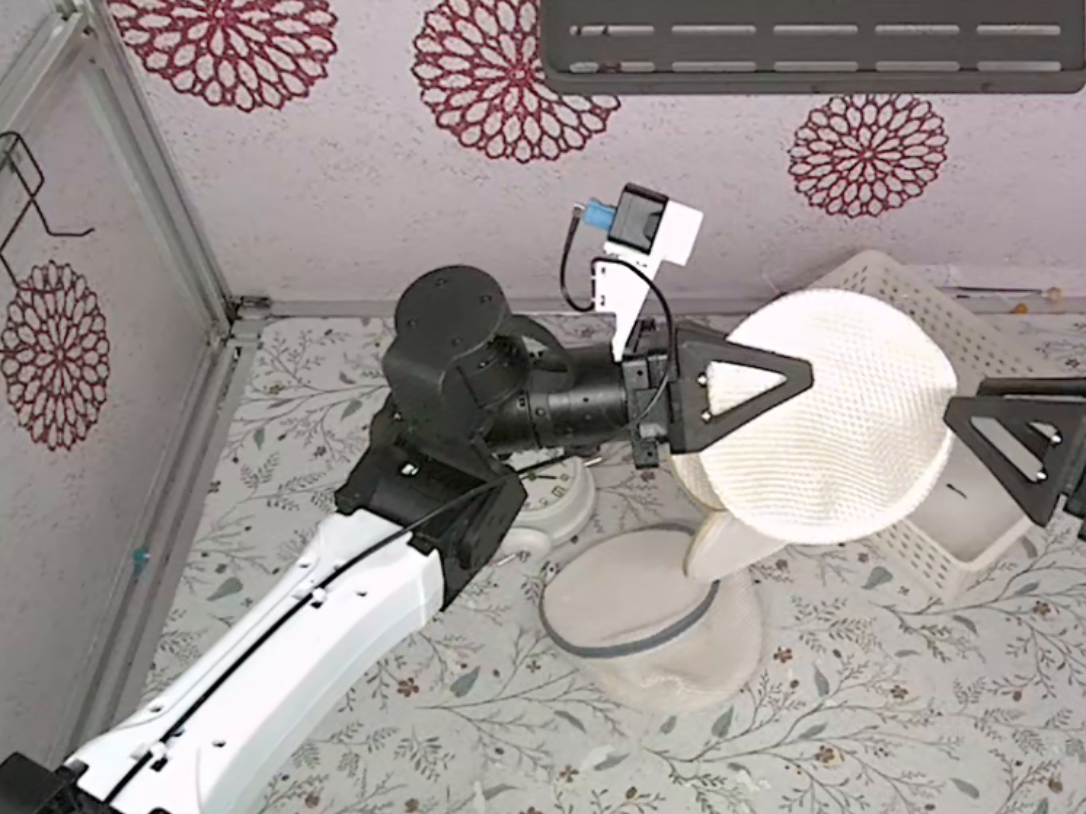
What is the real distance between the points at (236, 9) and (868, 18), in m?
0.58
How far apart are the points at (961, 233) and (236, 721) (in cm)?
99.7
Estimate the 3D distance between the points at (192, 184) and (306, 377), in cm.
23.2
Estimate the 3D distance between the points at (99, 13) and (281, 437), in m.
0.43
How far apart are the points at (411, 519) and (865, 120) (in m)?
0.75
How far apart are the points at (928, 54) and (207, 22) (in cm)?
66.4
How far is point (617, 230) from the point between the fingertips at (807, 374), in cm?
13.5
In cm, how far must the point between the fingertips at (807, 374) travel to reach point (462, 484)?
20.1
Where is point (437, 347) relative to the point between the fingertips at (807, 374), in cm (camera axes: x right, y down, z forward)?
-19.1, -1.1, -8.5
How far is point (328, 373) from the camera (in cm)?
118.4
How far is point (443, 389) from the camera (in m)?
0.53
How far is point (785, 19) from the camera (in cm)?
96.0
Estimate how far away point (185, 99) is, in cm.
106.9
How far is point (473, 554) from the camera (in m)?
0.57
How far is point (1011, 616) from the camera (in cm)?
99.1
